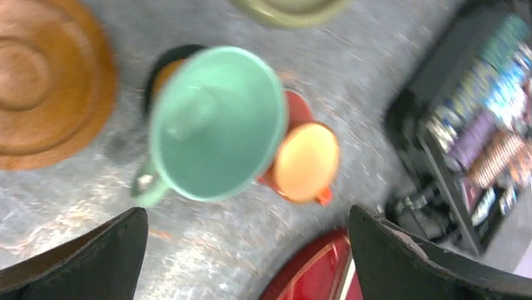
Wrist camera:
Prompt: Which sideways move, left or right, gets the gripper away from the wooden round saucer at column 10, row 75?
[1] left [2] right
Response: 2

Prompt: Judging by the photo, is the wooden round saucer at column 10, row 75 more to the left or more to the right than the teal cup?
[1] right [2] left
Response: 2

